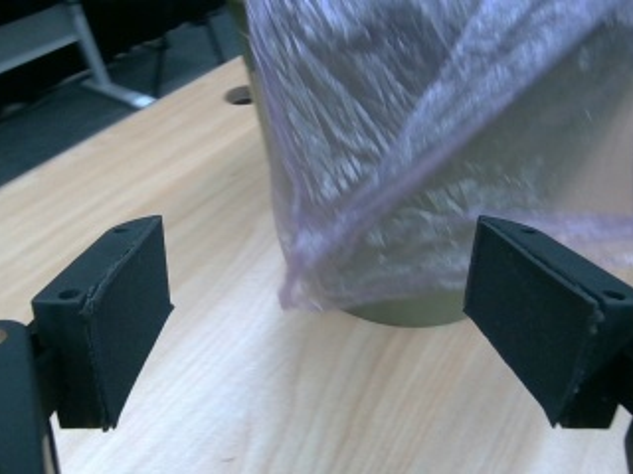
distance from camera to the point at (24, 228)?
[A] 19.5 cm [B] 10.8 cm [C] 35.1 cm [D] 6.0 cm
C
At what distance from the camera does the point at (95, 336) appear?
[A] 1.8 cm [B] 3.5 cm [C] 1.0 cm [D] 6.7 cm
D
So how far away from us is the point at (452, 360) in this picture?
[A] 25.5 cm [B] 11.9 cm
A
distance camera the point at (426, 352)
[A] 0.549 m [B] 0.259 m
B
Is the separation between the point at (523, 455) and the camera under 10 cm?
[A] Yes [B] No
B
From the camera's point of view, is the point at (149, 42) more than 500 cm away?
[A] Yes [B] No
B
